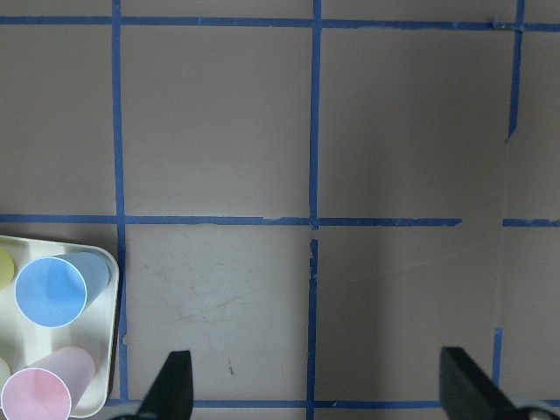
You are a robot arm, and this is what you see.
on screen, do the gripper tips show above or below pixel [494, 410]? above
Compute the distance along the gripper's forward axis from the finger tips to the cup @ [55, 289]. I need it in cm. 30.6 centimeters
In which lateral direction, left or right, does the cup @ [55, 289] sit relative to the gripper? left
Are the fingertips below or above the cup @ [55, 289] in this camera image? below
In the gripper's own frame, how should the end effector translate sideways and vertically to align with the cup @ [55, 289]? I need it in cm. left 28.0 centimeters, down 6.9 centimeters
